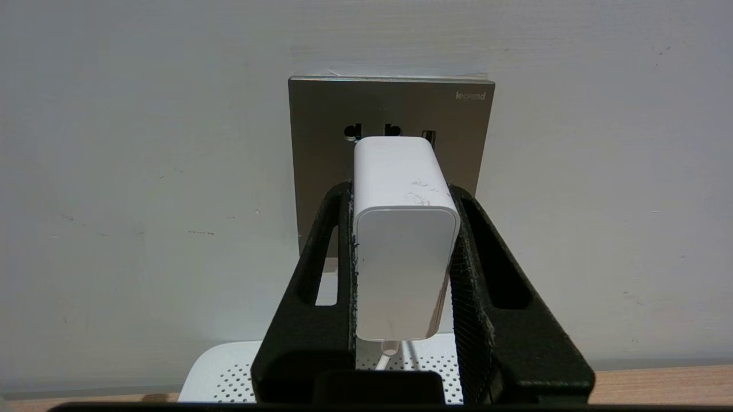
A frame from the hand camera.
Is the surface at <182, 257> or the grey wall socket at <390, 105> the nearer one? Use a full sentence. Answer: Of the surface at <182, 257> and the grey wall socket at <390, 105>, the camera is closer to the grey wall socket at <390, 105>.
distance the grey wall socket at <390, 105> and the surface at <10, 209>
A rough figure will do. Use a full sentence. Answer: Measured point to point, the grey wall socket at <390, 105> and the surface at <10, 209> are 19 cm apart.
So how far away from us is the surface at <308, 126> in this picture? A rough figure will do. Use a full sentence. Answer: Relative to the camera, the surface at <308, 126> sits at a depth of 17 cm.
How far back from the lens is the surface at <58, 309>? A rough figure will do. Use a full sentence. Answer: The photo places the surface at <58, 309> at a depth of 21 cm.
The surface at <361, 74> or the surface at <527, 166>, farther from camera? Use a full sentence. Answer: Of the two, the surface at <361, 74> and the surface at <527, 166>, the farther is the surface at <527, 166>.
What distance is the surface at <272, 256> from the camera at? A rough figure will do. Use a full sentence. Answer: From the lens, the surface at <272, 256> is about 20 cm away.
The surface at <182, 257> from the surface at <308, 126>, distance? A rough figure will do. Use a full sentence. Answer: The surface at <182, 257> and the surface at <308, 126> are 10 cm apart.
Report the depth value at the surface at <10, 209>. A rough figure will do. Use a full sentence. Answer: The photo places the surface at <10, 209> at a depth of 18 cm.
